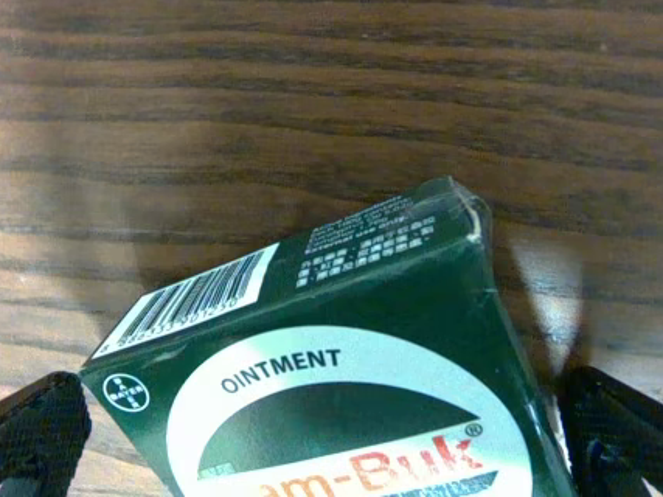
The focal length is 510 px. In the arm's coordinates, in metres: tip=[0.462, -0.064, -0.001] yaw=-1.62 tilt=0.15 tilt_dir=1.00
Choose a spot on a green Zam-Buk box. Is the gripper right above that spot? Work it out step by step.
Green Zam-Buk box: pixel (314, 373)
Spot straight below the gripper: (308, 396)
Gap right in the image ≈ 0.004 m
Gap up in the image ≈ 0.020 m
Image right, in the arm's axes = (cos(yaw), sin(yaw)) = (cos(-1.62), sin(-1.62)) = (-0.049, -0.999)
Image up, in the arm's axes = (-sin(yaw), cos(yaw)) = (0.999, -0.049)
Move = gap right × image right + gap up × image up = 0.004 × (-0.049, -0.999) + 0.020 × (0.999, -0.049) = (0.020, -0.005) m
New position = tip + move = (0.462, -0.064) + (0.020, -0.005) = (0.482, -0.069) m
Distance to move = √(0.020² + (-0.005)²) = 0.021 m
Lined up (within 0.02 m)? 0.021 ≥ 0.02, so no
